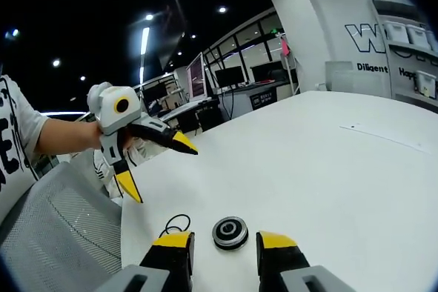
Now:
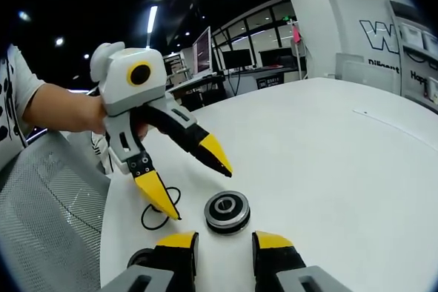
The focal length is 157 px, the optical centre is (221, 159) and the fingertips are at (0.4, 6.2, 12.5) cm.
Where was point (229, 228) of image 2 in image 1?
[232, 246]
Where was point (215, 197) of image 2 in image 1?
[220, 222]
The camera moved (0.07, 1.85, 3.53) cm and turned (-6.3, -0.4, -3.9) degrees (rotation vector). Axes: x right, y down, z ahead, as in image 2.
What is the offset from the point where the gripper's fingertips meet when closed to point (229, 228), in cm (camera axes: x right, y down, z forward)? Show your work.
Match in image 1: (232, 246)
Lens distortion: too large to triangulate
Estimated depth ≈ 12.6 cm
Right of the camera ≈ 0.7 cm
Down from the camera ≈ 6.0 cm
From the fingertips = (right, down, depth) − fingertips = (0.7, 6.0, 12.6) − (0.4, 6.2, 12.5) = (0.3, -0.2, 0.1) cm
Between the fingers? yes
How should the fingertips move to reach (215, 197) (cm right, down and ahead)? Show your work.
Match in image 1: (220, 222)
Lens distortion: small
With the camera's turn undone = (220, 222) rotated by (6.3, 0.4, 3.9) degrees = (218, 203)
Disparity in y = 203 − 197 = 6 px, too small to triangulate
Estimated depth ≈ 15.1 cm
Right of the camera = (x − centre x) × depth ÷ focal length = (215 − 221) × 15.1 ÷ 157 = -0.6 cm
Down from the camera = (y − centre y) × depth ÷ focal length = (197 − 159) × 15.1 ÷ 157 = 3.7 cm
From the fingertips = (right, down, depth) − fingertips = (-0.6, 3.7, 15.1) − (0.4, 6.2, 12.5) = (-1.0, -2.5, 2.6) cm
Between the fingers? no
